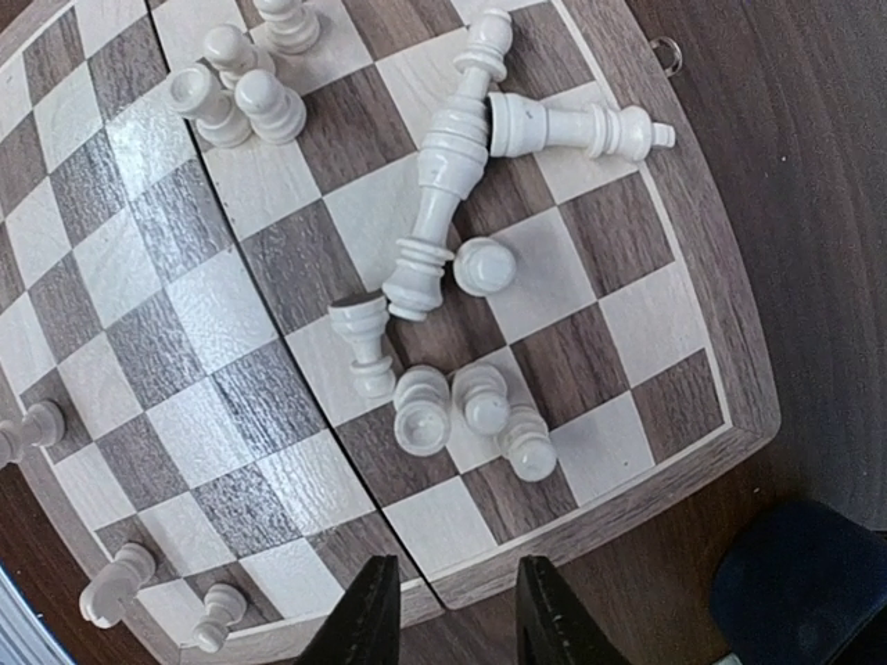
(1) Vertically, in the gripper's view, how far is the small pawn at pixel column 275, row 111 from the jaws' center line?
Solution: up by 95 mm
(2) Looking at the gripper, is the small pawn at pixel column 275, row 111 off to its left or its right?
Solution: left
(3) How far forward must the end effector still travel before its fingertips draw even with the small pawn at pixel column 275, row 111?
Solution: 53 mm
